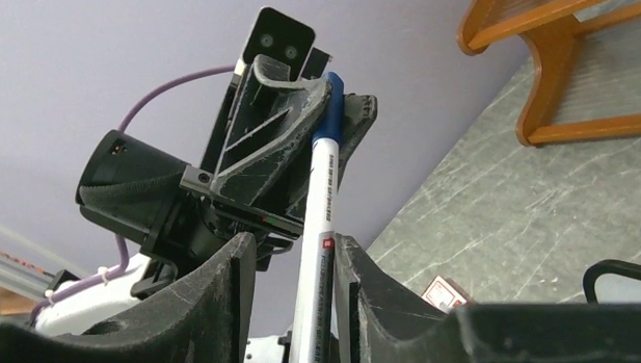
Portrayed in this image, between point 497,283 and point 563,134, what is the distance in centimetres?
18.7

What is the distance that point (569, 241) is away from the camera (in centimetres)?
46.3

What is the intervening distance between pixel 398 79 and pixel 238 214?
51.7 centimetres

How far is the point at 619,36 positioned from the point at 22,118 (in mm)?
805

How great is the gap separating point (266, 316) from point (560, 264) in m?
0.524

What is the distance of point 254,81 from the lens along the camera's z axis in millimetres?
258

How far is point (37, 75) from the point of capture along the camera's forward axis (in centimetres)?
62.1

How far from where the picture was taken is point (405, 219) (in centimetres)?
72.6

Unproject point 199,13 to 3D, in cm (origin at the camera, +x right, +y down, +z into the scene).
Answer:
(-16.6, -23.0, 61.6)

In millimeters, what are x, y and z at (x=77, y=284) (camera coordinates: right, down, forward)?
(-239, 101, 434)

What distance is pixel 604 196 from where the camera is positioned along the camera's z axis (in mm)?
461

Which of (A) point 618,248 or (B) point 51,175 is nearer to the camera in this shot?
(A) point 618,248

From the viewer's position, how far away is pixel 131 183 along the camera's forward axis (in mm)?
282

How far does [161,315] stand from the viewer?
74mm

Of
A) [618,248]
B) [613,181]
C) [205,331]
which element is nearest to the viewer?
[205,331]

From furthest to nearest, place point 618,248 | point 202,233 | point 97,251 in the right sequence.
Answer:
point 97,251
point 618,248
point 202,233

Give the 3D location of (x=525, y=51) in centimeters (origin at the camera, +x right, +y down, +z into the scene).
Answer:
(31.7, -20.2, 70.6)

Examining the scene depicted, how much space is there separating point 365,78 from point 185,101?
0.879 ft

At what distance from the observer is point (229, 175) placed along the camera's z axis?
0.207 meters

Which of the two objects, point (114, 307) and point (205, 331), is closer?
point (205, 331)

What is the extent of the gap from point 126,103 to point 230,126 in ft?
1.578

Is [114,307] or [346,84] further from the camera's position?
[346,84]

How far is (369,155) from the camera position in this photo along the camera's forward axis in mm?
729
